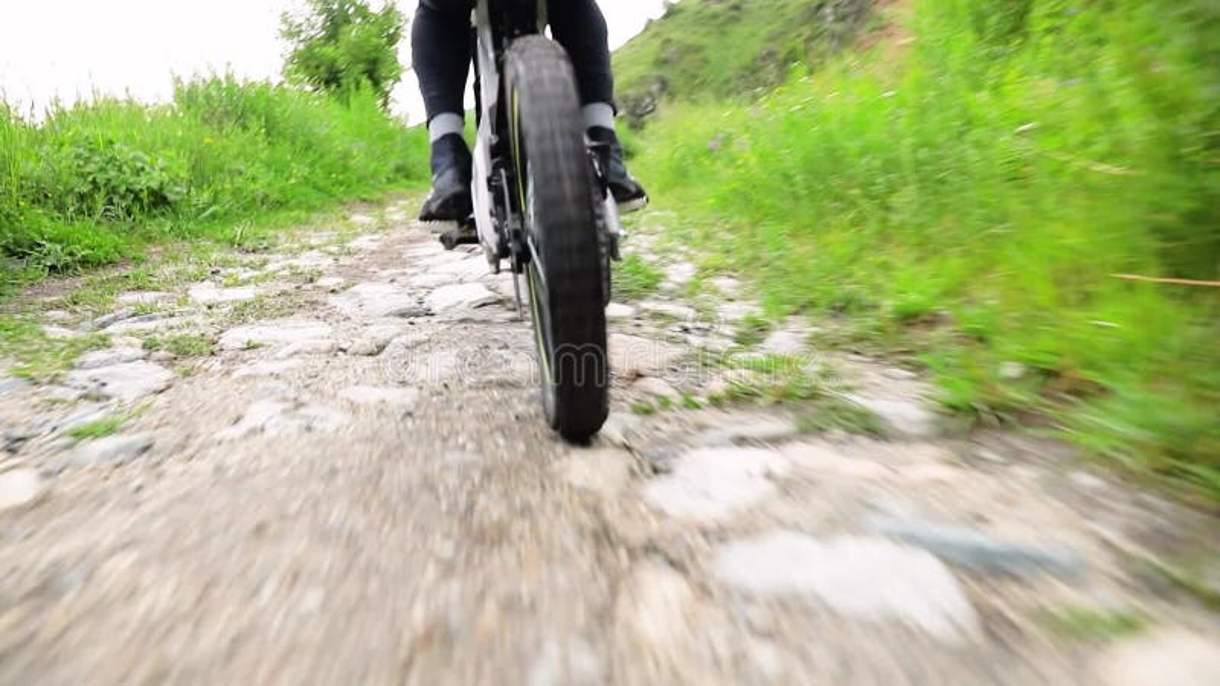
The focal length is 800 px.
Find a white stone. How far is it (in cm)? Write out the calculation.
Location: (854, 580)
Edges: (720, 549), (976, 613)
Apparent size = √((976 - 720)² + (613 - 549)²) = 264 px
True size ≈ 25.9 cm
Depth = focal length · true size / apparent size = 800 · 25.9 / 264 = 78.5 cm
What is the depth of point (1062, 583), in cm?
75.8
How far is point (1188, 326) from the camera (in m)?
1.014
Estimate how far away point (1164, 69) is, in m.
1.057
